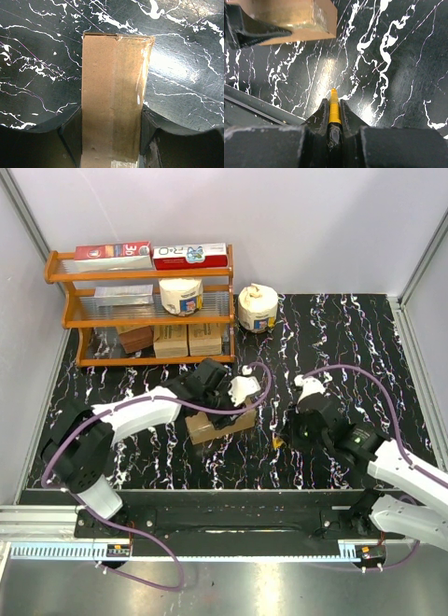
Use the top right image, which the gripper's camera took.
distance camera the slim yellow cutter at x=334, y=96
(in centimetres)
14.9 centimetres
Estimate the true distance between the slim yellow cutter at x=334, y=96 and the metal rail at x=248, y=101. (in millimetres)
300 millimetres
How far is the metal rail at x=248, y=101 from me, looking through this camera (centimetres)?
34.7 centimetres
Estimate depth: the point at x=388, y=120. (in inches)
9.8 inches
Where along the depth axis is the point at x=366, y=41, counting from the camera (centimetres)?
24.4 centimetres
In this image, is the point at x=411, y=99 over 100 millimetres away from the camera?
Yes
